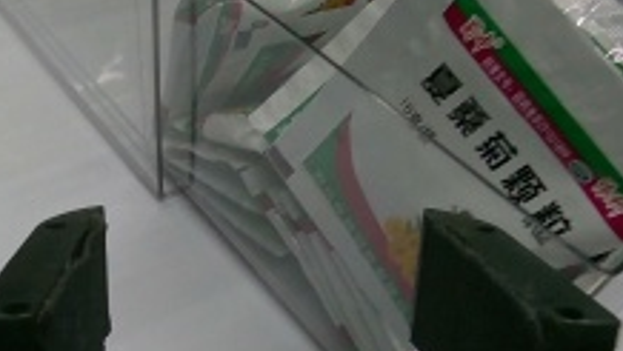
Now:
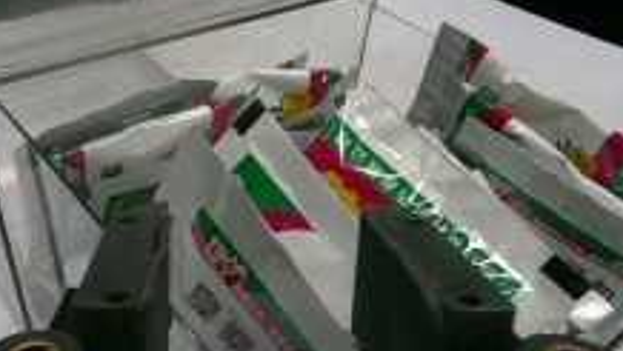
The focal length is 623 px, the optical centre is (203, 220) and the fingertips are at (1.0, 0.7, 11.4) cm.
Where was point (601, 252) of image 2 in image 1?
out of view
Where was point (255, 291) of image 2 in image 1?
[508, 61]
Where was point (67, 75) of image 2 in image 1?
out of view
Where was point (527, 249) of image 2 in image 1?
out of view
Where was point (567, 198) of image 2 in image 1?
out of view
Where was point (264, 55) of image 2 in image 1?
out of view
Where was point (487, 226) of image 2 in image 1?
out of view
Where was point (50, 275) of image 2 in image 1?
[183, 136]
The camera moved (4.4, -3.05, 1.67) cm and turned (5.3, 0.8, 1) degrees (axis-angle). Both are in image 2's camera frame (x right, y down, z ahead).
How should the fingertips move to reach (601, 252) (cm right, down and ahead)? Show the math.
Match in image 1: out of view, so can't triangulate
Depth by eye ≈ 17.0 cm
Right of the camera = (x - centre x) × depth / focal length = (601 - 203) × 17.0 / 623 = 10.9 cm
Down from the camera = (y - centre y) × depth / focal length = (252 - 220) × 17.0 / 623 = 0.9 cm
From the fingertips = (right, down, depth) - fingertips = (10.9, 0.9, 17.0) - (1.0, 0.7, 11.4) = (9.9, 0.2, 5.6) cm
Would the fingertips close on that exact spot? no
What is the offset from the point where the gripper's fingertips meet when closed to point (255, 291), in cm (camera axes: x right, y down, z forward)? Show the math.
Match in image 1: (508, 61)
Lens distortion: small
With the camera's turn undone = (508, 61) rotated by (-5.3, -0.8, -1) degrees = (489, 117)
Disparity in x = 489 - 255 = 234 px
Pixels from centre = 489 - 203 = 286 px
Depth = (focal length × move right - pixels from centre × move ahead) / disparity = (623 × 4.4 - 286 × 1.67) / 234 = (2741.2 - 477.62) / 234 = 2263.58 / 234 = 9.7 cm
Right of the camera = (x - centre x) × depth / focal length = (255 - 203) × 9.7 / 623 = 0.8 cm
Down from the camera = (y - centre y) × depth / focal length = (291 - 220) × 9.7 / 623 = 1.1 cm
From the fingertips = (right, down, depth) - fingertips = (0.8, 1.1, 9.7) - (1.0, 0.7, 11.4) = (-0.2, 0.4, -1.7) cm
Would the fingertips close on that exact spot? yes
